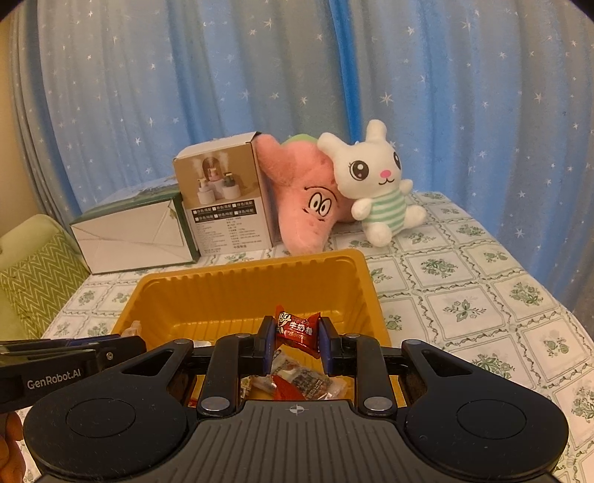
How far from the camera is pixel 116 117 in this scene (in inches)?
27.56

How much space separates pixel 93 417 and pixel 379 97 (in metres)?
0.623

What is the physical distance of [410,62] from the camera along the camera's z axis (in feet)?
1.417

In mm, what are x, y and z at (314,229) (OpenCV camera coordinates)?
(27, -40, 402)

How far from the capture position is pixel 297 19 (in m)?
0.414

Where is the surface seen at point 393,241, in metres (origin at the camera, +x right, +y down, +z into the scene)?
(0.156, -0.025, 0.426)

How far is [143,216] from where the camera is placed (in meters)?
0.420

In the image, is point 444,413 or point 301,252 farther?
point 301,252

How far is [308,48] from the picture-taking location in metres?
0.450

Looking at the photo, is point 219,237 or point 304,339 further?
point 219,237

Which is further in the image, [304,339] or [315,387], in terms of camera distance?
[315,387]

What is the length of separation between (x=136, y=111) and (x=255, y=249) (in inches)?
24.70

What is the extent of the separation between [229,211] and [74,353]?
361mm

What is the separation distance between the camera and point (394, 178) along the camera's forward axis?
0.391 m

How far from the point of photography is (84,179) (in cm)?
90.7

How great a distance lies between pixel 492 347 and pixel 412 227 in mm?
242

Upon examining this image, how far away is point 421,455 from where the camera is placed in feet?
0.129
